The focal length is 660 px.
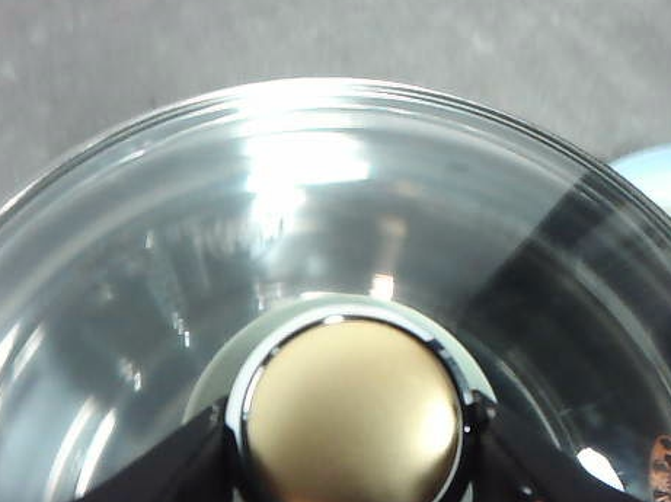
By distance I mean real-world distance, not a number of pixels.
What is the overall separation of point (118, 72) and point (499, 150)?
289mm

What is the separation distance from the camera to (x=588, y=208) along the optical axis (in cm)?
18.8

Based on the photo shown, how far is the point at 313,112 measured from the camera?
190mm

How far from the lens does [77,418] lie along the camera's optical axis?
18.1 centimetres

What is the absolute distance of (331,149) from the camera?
0.193 metres

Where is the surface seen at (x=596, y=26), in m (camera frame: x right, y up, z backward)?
(0.172, 0.147, -0.441)

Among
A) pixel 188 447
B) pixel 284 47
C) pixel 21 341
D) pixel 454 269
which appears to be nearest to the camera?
pixel 188 447

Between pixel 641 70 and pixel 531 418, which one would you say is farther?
pixel 641 70

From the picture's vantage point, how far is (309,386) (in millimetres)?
115

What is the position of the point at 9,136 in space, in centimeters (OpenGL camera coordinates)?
(-18.3, 6.4, -38.1)

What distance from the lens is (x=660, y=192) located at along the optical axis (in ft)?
1.233

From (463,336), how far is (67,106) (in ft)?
0.973

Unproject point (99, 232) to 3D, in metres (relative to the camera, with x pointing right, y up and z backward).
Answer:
(-0.064, 0.005, -0.182)

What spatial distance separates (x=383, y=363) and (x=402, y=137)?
3.69 inches

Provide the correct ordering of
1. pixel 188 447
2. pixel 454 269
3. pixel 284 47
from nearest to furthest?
pixel 188 447, pixel 454 269, pixel 284 47

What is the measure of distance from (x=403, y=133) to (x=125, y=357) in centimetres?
10.2

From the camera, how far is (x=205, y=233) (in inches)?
7.57

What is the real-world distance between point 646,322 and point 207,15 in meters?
0.346

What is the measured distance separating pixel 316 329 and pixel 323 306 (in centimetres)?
1.2

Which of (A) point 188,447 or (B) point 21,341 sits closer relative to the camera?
(A) point 188,447

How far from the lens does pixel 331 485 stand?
0.109 m

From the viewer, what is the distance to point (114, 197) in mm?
182

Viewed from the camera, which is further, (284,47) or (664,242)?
(284,47)
